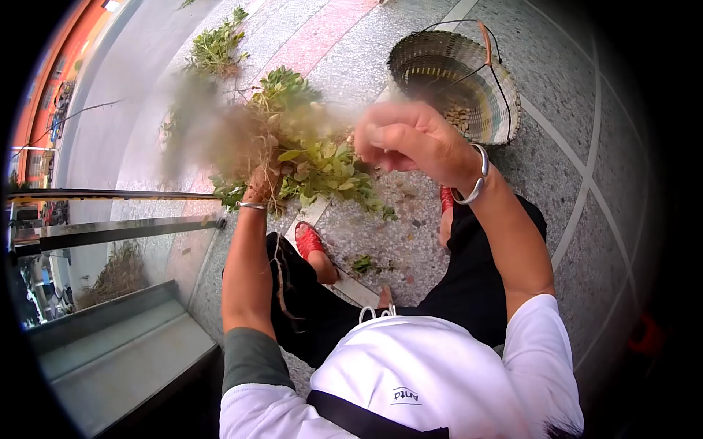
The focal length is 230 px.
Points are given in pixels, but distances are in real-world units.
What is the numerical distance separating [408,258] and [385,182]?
270 mm

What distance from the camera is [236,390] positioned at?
16.2cm

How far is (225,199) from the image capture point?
679 millimetres

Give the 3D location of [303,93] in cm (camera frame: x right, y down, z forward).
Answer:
(-16.8, -45.2, 71.7)

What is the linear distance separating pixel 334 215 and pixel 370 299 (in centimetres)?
32.0

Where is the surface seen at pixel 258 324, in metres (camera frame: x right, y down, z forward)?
(-0.133, 0.157, 0.282)

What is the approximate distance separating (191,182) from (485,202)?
109.6cm

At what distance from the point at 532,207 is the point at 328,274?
1.822 ft

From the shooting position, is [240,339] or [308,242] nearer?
[240,339]

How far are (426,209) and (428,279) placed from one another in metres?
0.244

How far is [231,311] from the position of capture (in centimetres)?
27.7

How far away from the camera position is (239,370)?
0.623 ft

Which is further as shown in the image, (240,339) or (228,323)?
(228,323)

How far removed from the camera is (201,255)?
84.9 centimetres

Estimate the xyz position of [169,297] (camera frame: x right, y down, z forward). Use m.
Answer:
(-0.945, 0.423, 0.840)

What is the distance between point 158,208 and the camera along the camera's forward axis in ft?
2.910

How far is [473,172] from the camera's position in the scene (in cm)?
16.8

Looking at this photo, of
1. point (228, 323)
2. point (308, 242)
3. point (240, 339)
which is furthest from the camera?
point (308, 242)

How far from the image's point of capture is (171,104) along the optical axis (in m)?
0.759

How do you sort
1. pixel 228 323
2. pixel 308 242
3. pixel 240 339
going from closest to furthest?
pixel 240 339, pixel 228 323, pixel 308 242

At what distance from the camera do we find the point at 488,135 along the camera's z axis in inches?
22.52

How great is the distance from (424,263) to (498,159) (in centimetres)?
46.7
